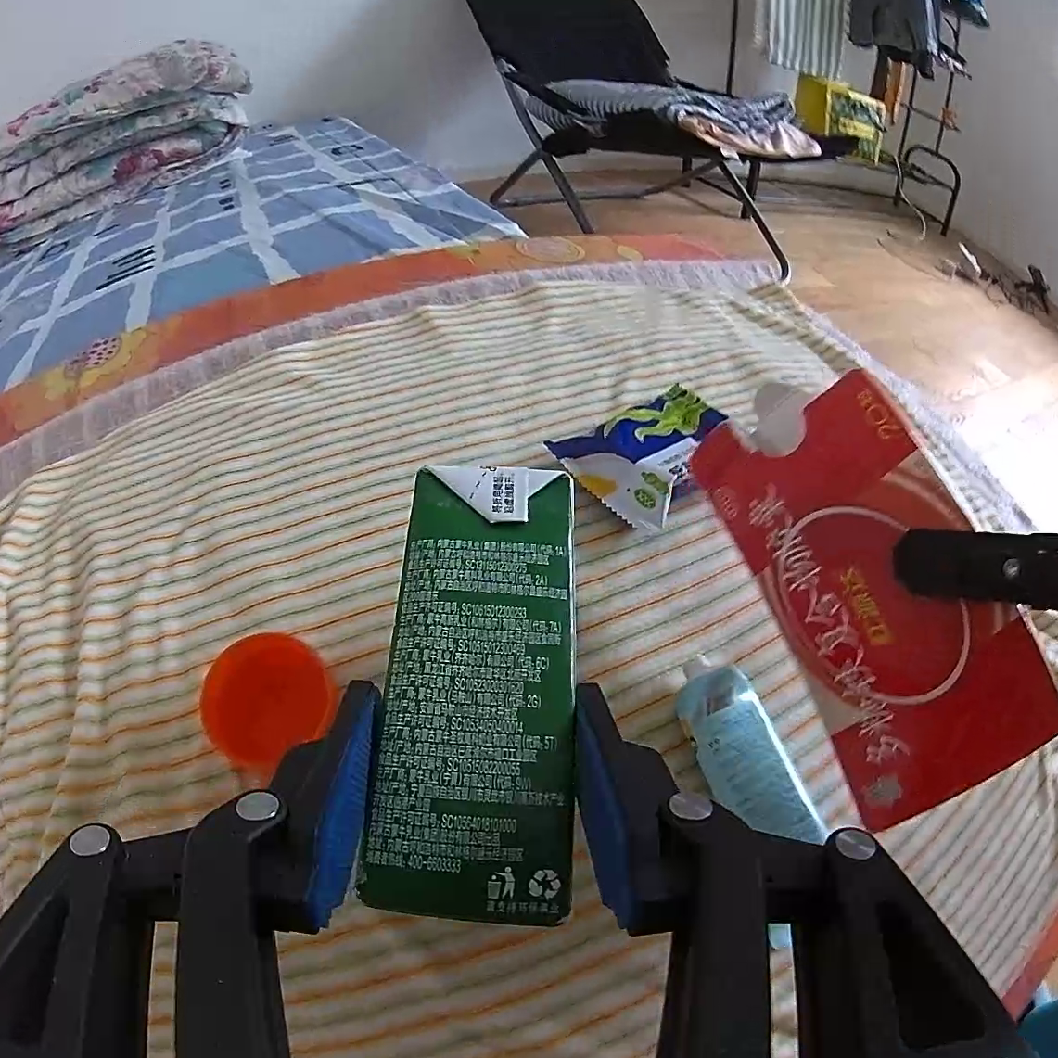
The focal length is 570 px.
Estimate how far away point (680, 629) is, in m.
0.210
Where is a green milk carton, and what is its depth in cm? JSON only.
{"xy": [469, 789], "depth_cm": 10.1}
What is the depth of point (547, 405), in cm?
28.9
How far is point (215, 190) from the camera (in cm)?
76.5
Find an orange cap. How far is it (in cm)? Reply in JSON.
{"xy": [269, 694], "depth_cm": 18.0}
